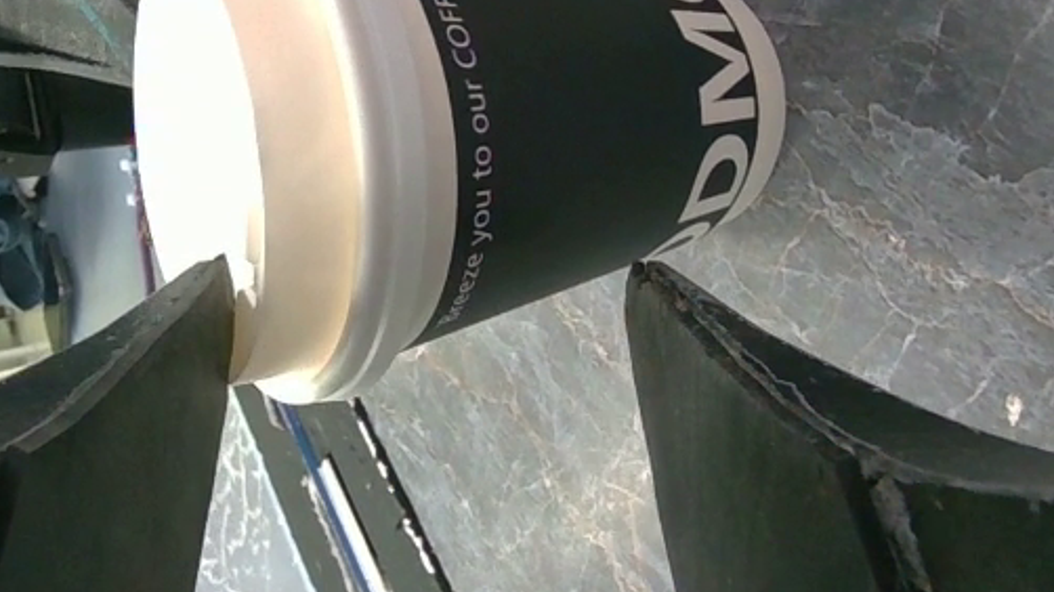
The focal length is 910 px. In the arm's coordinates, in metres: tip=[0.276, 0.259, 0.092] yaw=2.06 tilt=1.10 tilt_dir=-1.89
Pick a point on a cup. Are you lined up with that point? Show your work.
Cup: pixel (458, 116)
Where the gripper would land if lowered straight down: (588, 245)
Error right in the image ~ 0.011 m, after correcting for the viewing angle (in raw pixels, the point is left of the landing spot)
Error up in the image ~ 0.028 m
Image right, in the arm's axes = (cos(yaw), sin(yaw)) = (cos(2.06), sin(2.06)) = (-0.470, 0.883)
Image up, in the arm's axes = (-sin(yaw), cos(yaw)) = (-0.883, -0.470)
Move = error right * image right + error up * image up = 0.011 * (-0.470, 0.883) + 0.028 * (-0.883, -0.470) = (-0.030, -0.003) m
New position = tip + move = (0.276, 0.259) + (-0.030, -0.003) = (0.246, 0.256) m
Distance to move = sqrt((-0.030)**2 + (-0.003)**2) = 0.030 m
Lined up (within 0.02 m)? 0.030 >= 0.02, so no
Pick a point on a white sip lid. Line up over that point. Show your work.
White sip lid: pixel (290, 95)
Where the gripper would land if lowered straight down: (588, 245)
Error right in the image ~ 0.006 m, after correcting for the viewing angle (in raw pixels, the point is left of the landing spot)
Error up in the image ~ 0.033 m
Image right, in the arm's axes = (cos(yaw), sin(yaw)) = (cos(2.06), sin(2.06)) = (-0.470, 0.883)
Image up, in the arm's axes = (-sin(yaw), cos(yaw)) = (-0.883, -0.470)
Move = error right * image right + error up * image up = 0.006 * (-0.470, 0.883) + 0.033 * (-0.883, -0.470) = (-0.032, -0.010) m
New position = tip + move = (0.276, 0.259) + (-0.032, -0.010) = (0.244, 0.249) m
Distance to move = sqrt((-0.032)**2 + (-0.010)**2) = 0.034 m
Lined up before the move (within 0.02 m)? 0.034 >= 0.02, so no
